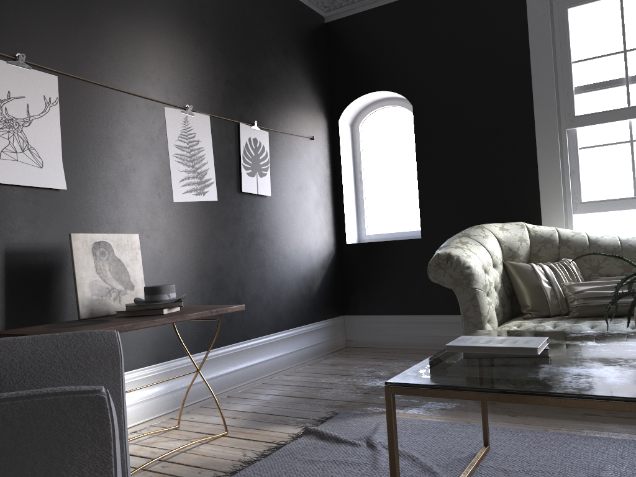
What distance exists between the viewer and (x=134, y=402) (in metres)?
3.39

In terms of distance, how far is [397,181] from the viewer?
5887 millimetres

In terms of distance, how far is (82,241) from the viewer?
2.85 metres

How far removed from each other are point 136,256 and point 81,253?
1.18 ft

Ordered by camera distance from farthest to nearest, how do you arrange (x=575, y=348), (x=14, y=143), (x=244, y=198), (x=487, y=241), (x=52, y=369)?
(x=244, y=198)
(x=487, y=241)
(x=14, y=143)
(x=575, y=348)
(x=52, y=369)

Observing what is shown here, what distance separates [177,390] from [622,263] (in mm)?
3229

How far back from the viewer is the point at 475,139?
16.8 feet

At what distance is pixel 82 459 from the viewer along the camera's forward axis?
693 millimetres

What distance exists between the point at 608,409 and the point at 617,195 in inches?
146

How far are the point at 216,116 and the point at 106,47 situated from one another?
1.01 m

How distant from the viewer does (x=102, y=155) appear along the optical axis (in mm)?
3330

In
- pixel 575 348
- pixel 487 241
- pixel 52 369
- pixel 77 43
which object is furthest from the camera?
pixel 487 241

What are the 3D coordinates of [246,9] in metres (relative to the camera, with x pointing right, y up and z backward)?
(-0.61, 2.05, -4.71)

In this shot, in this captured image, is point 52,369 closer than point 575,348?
Yes

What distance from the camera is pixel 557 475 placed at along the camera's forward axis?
7.34 feet

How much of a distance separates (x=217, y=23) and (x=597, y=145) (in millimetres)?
3261

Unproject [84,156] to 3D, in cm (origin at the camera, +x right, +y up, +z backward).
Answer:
(-137, 54, -322)

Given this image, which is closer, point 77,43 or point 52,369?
point 52,369

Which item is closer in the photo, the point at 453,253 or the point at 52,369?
the point at 52,369

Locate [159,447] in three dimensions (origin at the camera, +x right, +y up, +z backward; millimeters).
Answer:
(-843, -1052, -2925)

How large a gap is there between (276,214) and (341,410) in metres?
2.06

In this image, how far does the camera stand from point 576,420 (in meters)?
2.93

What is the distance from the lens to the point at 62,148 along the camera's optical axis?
10.2 ft
